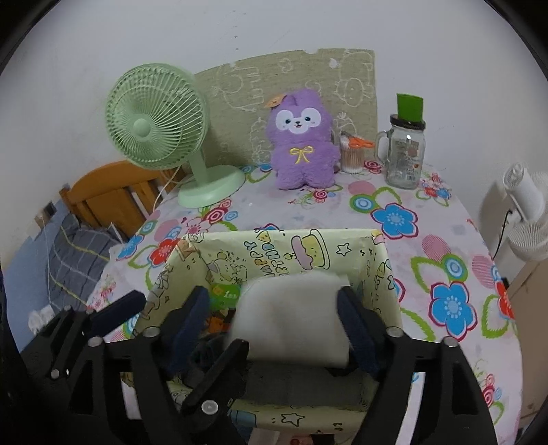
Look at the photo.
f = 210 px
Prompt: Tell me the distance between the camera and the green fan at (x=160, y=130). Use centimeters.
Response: I'd estimate 28.3 cm.

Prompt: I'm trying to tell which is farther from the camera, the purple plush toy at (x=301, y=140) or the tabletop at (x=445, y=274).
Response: The purple plush toy is the farther one.

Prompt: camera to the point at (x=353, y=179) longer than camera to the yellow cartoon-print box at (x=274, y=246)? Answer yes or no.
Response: Yes

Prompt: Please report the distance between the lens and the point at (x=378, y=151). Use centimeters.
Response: Estimated at 36.4 cm.

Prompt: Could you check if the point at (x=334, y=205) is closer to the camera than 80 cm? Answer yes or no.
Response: Yes

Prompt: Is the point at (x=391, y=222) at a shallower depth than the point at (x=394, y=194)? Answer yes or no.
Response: Yes

